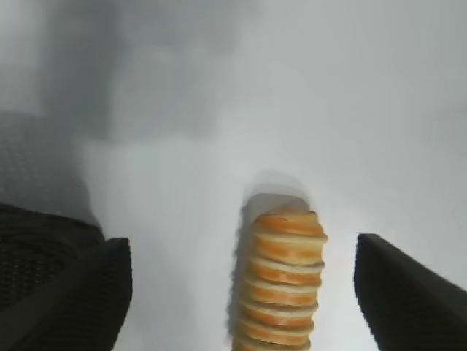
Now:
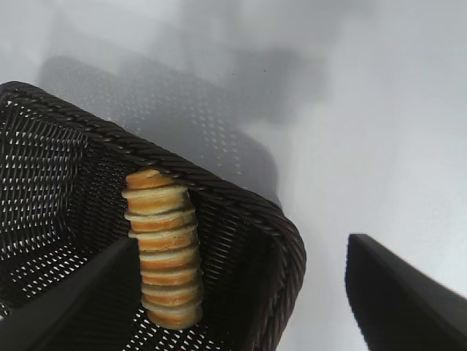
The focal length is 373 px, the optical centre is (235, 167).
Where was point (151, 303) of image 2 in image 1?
out of view
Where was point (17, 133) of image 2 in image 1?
out of view
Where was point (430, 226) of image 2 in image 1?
[227, 205]
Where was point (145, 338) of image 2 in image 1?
out of view
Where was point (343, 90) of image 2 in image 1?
[119, 98]
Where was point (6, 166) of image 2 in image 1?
out of view
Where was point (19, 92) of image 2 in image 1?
out of view
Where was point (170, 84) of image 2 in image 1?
out of view
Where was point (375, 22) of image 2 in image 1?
[131, 28]
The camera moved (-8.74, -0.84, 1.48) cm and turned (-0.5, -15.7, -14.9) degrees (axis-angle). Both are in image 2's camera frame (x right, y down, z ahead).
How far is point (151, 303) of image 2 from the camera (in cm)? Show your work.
Same point in image 1: out of view, so can't triangulate
Depth: about 34.3 cm
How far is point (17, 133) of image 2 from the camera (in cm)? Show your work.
Same point in image 1: out of view, so can't triangulate
Depth: about 35.8 cm
